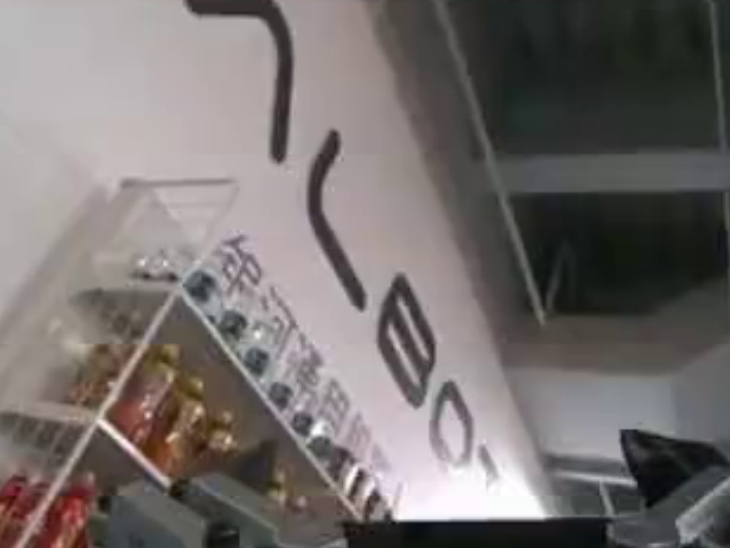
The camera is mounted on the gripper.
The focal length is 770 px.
I want to know how far the spot at pixel (515, 240) is from the camera. Reply in plain English.
I'd say 90.3 centimetres.
Which one is more distant from the lens: the spot at pixel (43, 17) or the spot at pixel (541, 36)? Reply in plain English.
The farther one is the spot at pixel (541, 36).
what depth is the spot at pixel (171, 326) at
Reply in plain English.
Roughly 33.4 centimetres from the viewpoint.
